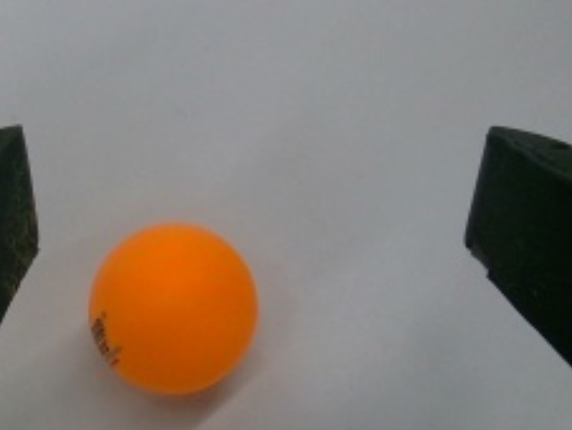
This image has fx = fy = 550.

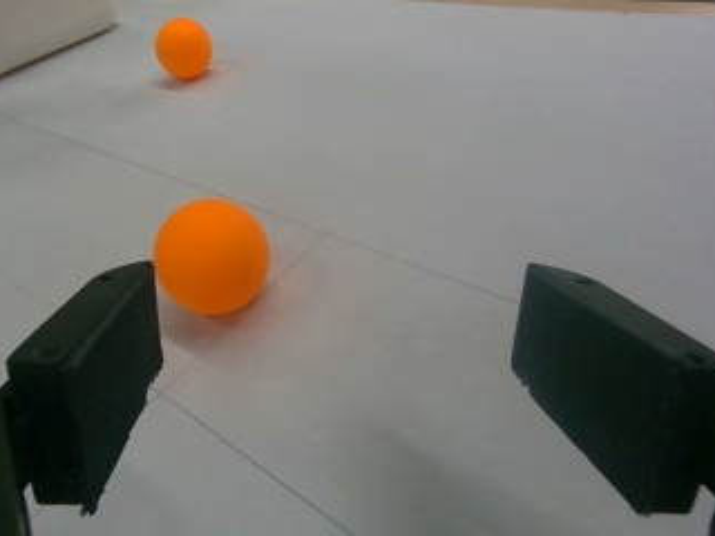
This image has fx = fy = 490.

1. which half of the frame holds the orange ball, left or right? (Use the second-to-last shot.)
Left
